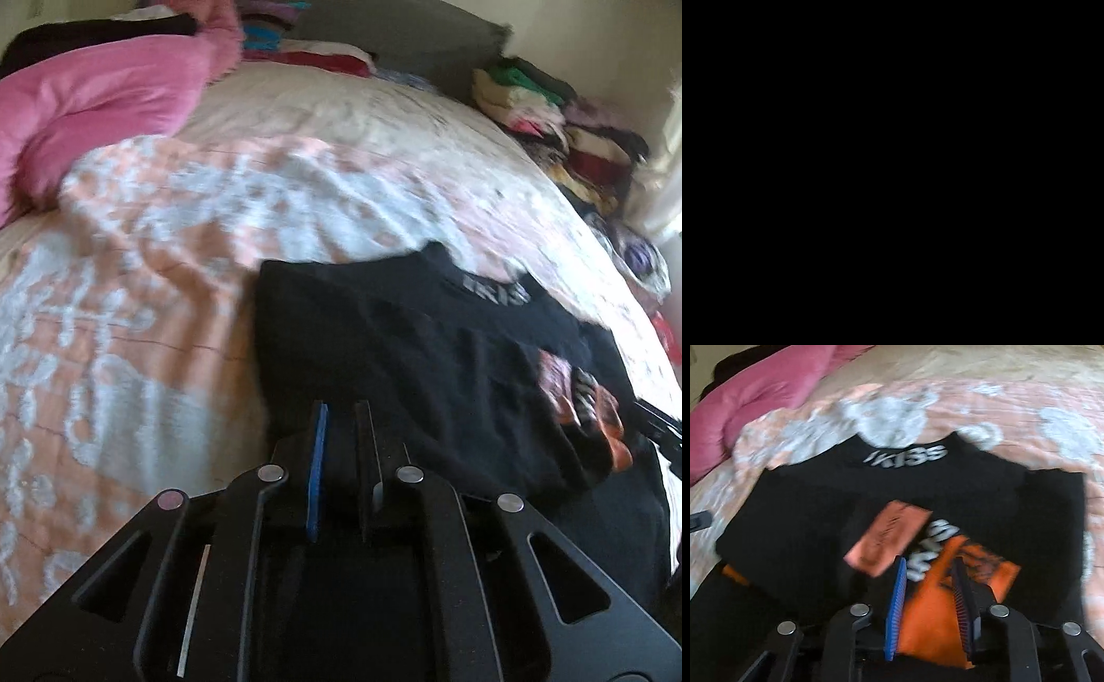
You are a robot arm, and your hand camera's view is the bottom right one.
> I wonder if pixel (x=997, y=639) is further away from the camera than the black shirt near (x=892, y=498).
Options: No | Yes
No
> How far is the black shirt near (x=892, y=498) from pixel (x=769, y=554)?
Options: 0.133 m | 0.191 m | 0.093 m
0.133 m
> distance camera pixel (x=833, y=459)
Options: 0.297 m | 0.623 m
0.297 m
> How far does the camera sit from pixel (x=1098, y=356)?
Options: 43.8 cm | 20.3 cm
43.8 cm
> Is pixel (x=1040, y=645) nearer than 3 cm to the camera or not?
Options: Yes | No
No
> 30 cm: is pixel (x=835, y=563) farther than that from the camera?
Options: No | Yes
No
